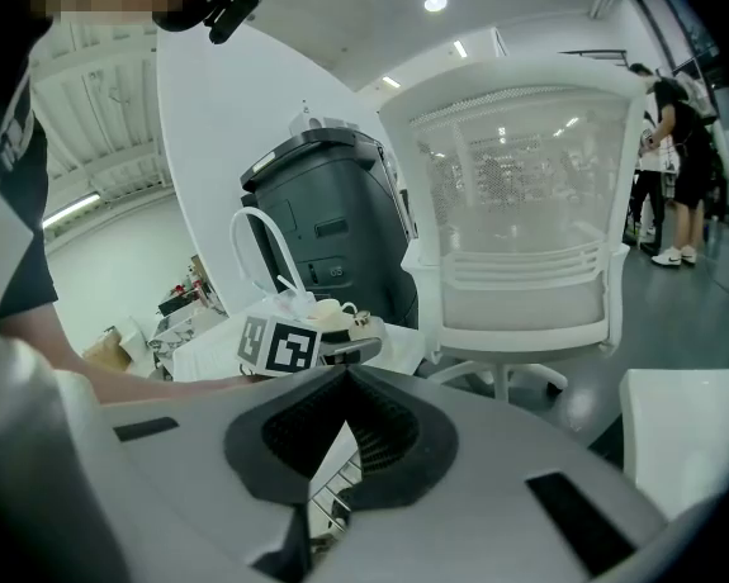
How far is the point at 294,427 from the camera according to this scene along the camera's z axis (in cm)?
6.5

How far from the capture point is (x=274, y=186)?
62.4cm

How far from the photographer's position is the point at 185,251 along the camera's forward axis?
2.501 m

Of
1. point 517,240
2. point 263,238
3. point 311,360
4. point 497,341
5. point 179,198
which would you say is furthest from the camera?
point 263,238

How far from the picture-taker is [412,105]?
0.619ft

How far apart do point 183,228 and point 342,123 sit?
3.152m

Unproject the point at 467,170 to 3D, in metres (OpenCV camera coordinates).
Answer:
(0.165, -0.186, 0.249)

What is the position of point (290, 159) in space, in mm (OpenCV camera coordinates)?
(-243, -441, 525)

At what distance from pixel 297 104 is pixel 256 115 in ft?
1.875

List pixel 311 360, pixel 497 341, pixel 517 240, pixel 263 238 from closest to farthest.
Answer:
pixel 311 360 → pixel 517 240 → pixel 497 341 → pixel 263 238

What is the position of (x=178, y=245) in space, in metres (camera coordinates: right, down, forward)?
(-3.201, -0.735, 2.389)

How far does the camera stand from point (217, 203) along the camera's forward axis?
1.955ft

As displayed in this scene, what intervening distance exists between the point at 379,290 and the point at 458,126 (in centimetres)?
55.7

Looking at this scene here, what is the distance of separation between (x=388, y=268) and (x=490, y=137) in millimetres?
527

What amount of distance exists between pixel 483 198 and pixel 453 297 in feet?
0.701

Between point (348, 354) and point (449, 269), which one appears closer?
point (348, 354)

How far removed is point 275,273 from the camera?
83.8cm

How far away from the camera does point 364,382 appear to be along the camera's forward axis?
90mm

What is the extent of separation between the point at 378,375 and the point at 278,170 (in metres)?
0.752

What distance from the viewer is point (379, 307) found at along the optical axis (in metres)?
0.719

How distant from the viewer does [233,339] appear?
1.868 ft

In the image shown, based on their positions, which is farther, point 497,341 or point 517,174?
point 497,341

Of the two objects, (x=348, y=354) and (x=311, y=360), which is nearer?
(x=311, y=360)
